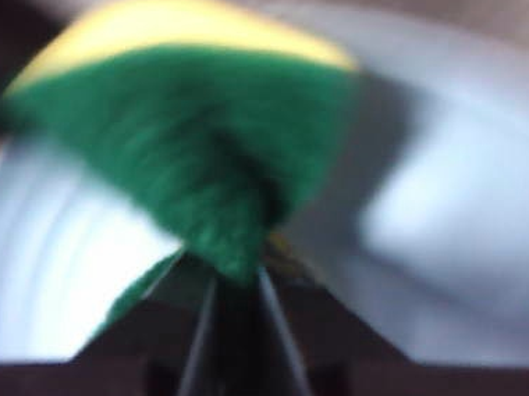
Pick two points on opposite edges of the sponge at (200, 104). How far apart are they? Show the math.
Real size ≈ 7.2 cm
Opposite edges: (80, 20), (317, 186)
Apparent size = √((317 - 80)² + (186 - 20)²) = 289 px
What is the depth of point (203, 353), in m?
0.09
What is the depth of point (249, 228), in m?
0.12
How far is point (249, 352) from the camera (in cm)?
11.2
